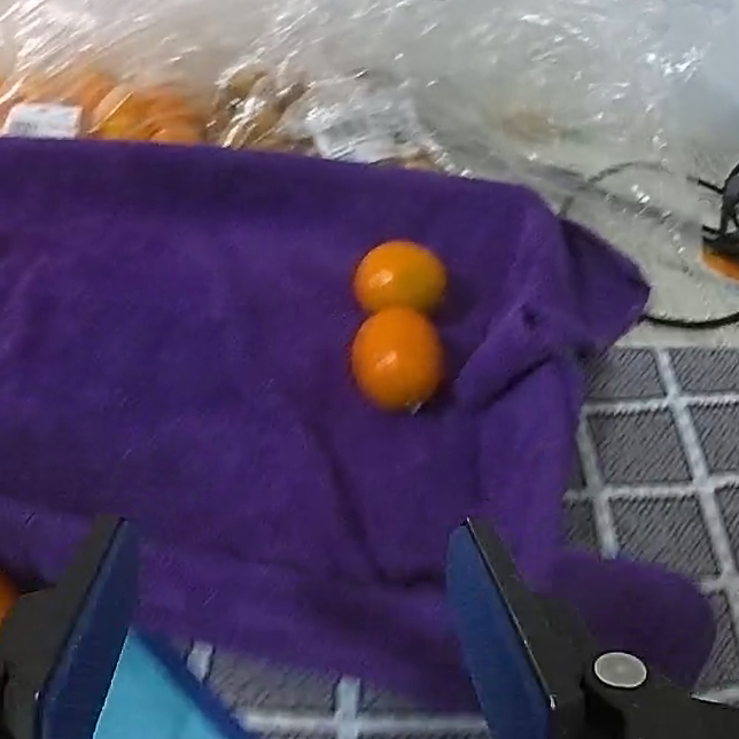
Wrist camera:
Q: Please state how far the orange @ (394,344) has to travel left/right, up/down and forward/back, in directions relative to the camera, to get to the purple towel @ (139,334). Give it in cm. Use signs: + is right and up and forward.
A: -9.5, 0.5, 4.0
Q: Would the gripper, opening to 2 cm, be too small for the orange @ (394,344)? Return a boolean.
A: true
